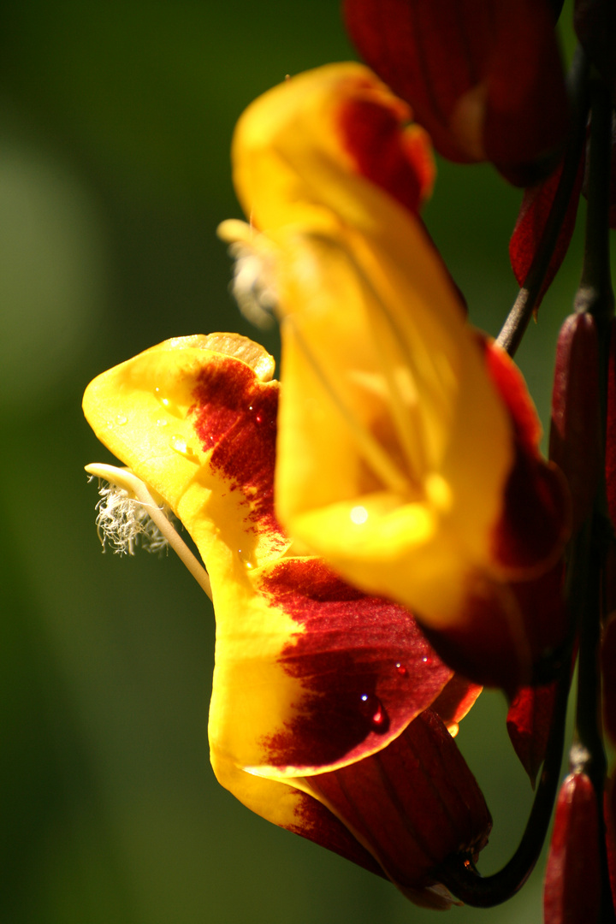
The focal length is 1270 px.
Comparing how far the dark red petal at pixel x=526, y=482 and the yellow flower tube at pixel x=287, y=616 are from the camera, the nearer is the dark red petal.
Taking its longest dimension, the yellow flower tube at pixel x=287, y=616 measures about 5.4 cm.
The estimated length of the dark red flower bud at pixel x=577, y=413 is 1.5 cm.
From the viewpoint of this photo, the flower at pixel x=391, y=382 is 8.4 cm away.
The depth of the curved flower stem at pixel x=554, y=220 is 10.3 cm.
